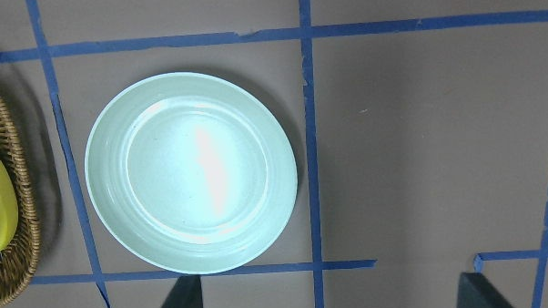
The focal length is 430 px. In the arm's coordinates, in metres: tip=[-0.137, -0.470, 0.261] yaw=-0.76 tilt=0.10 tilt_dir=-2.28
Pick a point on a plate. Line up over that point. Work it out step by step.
Plate: at (191, 173)
Going straight down, the gripper lands at: (314, 138)
Offset right in the image ≈ -0.120 m
Offset up in the image ≈ -0.031 m
Image right, in the arm's axes = (cos(yaw), sin(yaw)) = (cos(-0.76), sin(-0.76)) = (0.725, -0.689)
Image up, in the arm's axes = (-sin(yaw), cos(yaw)) = (0.689, 0.725)
Move = offset right × image right + offset up × image up = -0.120 × (0.725, -0.689) + (-0.031) × (0.689, 0.725) = (-0.108, 0.060) m
Target = tip + move = (-0.137, -0.470) + (-0.108, 0.060) = (-0.245, -0.410) m
Length of the move = √((-0.108)² + 0.060²) = 0.124 m
Lined up to begin with (within 0.02 m)? 0.124 ≥ 0.02, so no
